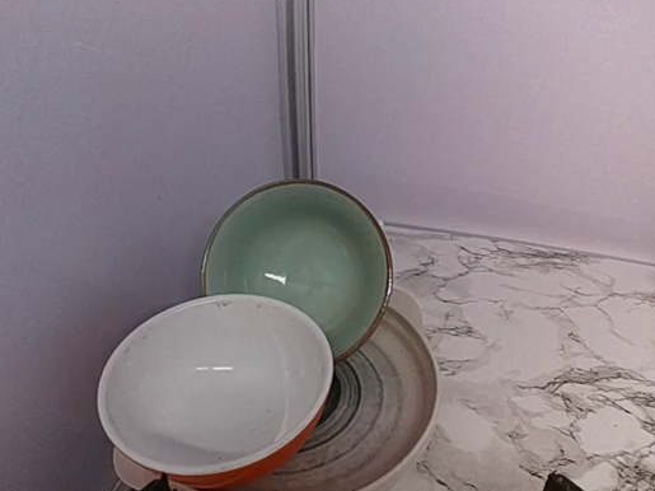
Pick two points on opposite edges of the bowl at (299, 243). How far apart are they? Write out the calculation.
Physical size ≈ 11.8 cm
Edges: (222, 216), (388, 300)
Apparent size = √((388 − 222)² + (300 − 216)²) = 186 px
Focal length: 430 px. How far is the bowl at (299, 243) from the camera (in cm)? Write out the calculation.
Depth = focal length × physical size ÷ apparent size = 430 × 11.8 ÷ 186 = 27.3 cm
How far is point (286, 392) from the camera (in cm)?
21.1
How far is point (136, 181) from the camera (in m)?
0.248
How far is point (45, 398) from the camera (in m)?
0.187
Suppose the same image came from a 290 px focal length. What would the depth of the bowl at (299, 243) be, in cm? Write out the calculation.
Depth = focal length × physical size ÷ apparent size = 290 × 11.8 ÷ 186 = 18.4 cm
